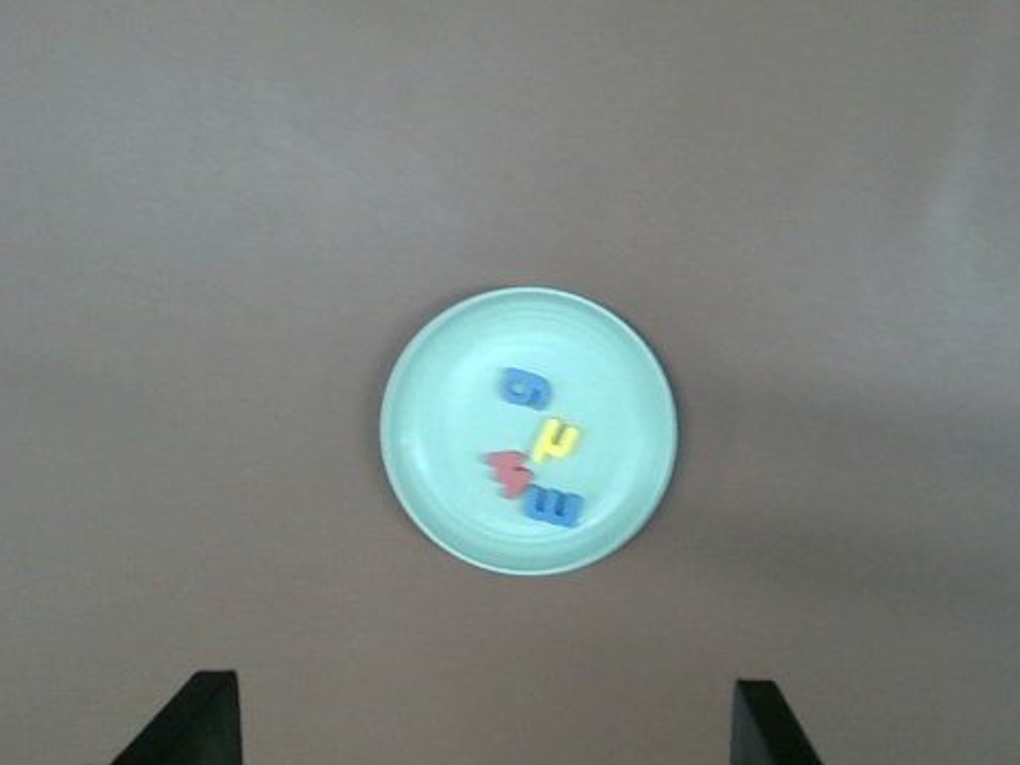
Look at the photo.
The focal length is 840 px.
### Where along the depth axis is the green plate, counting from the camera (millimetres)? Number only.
590

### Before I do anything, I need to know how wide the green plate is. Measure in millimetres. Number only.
200

